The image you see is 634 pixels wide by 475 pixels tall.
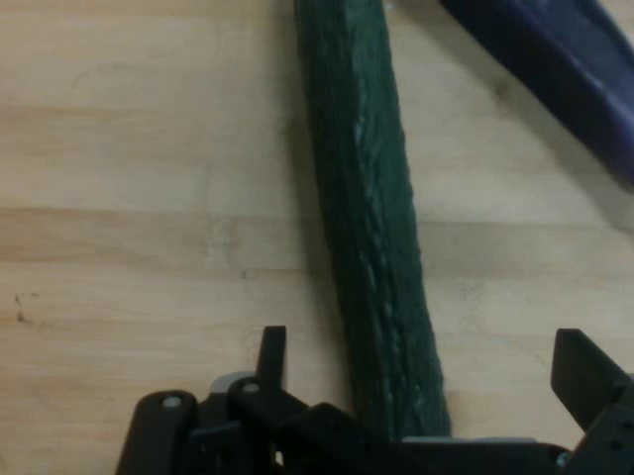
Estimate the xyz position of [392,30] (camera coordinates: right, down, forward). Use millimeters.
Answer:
(34, -95, 276)

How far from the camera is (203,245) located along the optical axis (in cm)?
25.7

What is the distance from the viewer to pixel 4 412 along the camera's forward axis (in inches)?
9.61

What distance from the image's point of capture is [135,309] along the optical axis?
0.827ft

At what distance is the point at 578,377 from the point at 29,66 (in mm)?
254

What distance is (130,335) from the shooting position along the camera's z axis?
25.0 cm

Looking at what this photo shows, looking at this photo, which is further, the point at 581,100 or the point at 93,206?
the point at 93,206

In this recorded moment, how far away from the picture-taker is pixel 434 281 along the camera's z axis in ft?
0.84

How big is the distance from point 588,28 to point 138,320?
0.21 m

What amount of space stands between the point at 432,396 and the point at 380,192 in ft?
0.25

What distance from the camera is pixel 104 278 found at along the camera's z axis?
0.835ft

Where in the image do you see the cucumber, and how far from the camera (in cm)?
[366,207], 22.4 cm

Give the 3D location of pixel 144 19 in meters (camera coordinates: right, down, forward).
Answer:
(-0.079, -0.100, 0.277)

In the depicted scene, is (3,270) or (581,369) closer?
(581,369)

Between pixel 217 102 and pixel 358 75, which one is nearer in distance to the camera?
pixel 358 75

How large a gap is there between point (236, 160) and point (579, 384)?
0.17 m

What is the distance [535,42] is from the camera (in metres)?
0.24

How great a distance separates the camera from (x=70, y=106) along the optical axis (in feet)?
0.88
